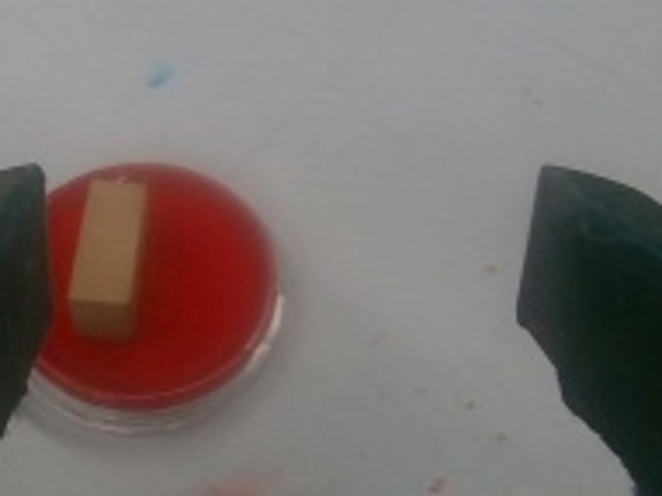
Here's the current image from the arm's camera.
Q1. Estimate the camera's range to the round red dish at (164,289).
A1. Roughly 20.3 cm.

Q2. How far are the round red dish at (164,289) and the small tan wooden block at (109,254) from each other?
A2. Roughly 2.7 cm.

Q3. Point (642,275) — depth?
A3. Roughly 8.6 cm.

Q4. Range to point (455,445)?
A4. Roughly 21.4 cm.

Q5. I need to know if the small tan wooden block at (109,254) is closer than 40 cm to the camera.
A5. Yes.

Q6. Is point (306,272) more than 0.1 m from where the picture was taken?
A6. Yes.

